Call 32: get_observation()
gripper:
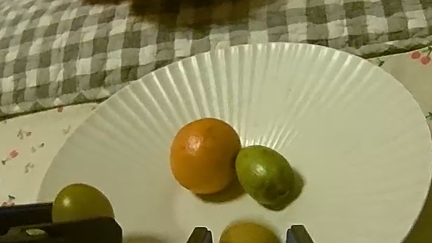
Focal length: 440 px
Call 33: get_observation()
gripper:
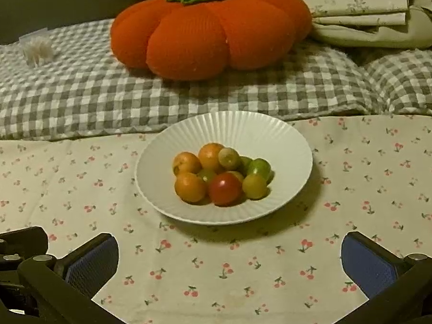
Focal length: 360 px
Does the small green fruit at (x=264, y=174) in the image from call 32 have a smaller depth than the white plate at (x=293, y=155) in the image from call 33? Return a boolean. true
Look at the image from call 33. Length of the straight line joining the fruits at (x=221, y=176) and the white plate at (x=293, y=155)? 99 mm
